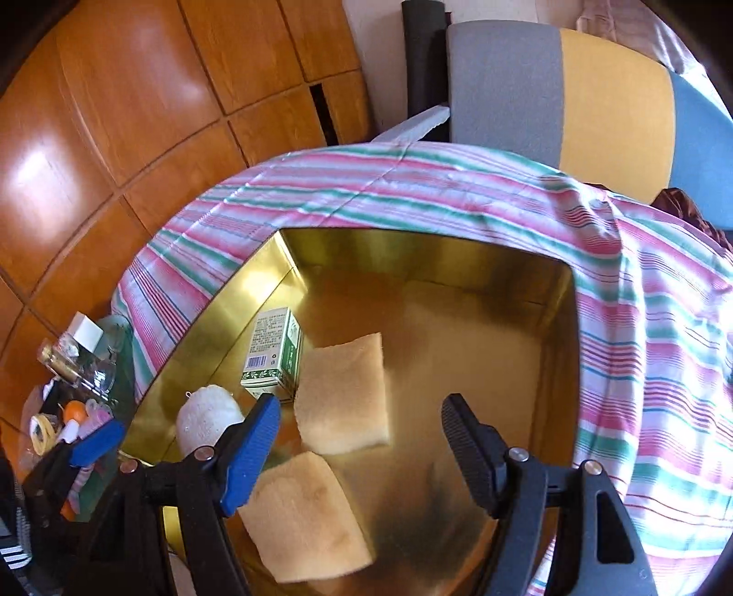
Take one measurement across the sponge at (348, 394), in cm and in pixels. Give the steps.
Actual span: about 5.3 cm
Edges: (295, 399), (385, 391)
Span in the image = sqrt((385 - 295)^2 + (399 - 391)^2) = 90 px
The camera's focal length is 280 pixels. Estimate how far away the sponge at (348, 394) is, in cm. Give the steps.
Depth = focal length * actual span / span in the image = 280 * 5.3 / 90 = 16.5 cm
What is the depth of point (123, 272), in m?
0.558
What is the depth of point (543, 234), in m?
0.245
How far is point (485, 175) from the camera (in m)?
0.336
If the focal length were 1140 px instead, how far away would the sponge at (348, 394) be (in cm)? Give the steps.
Depth = focal length * actual span / span in the image = 1140 * 5.3 / 90 = 67.1 cm
